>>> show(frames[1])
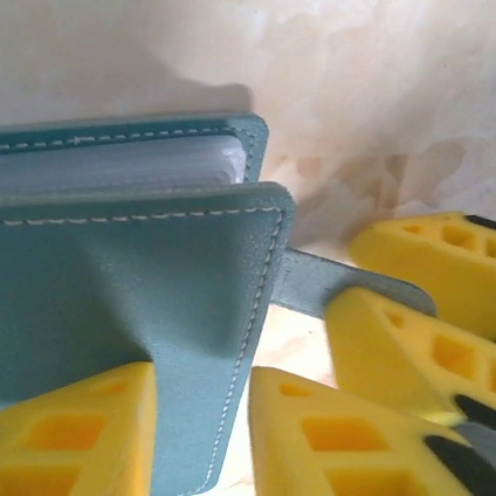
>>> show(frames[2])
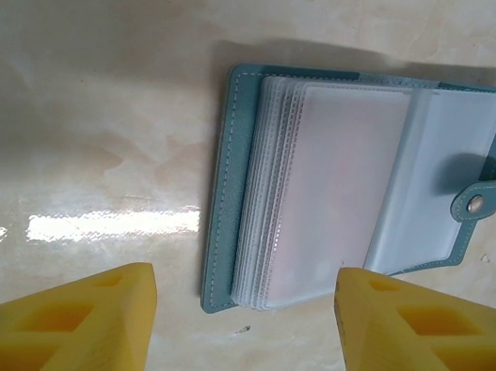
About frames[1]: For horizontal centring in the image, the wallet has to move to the right.
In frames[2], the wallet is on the right.
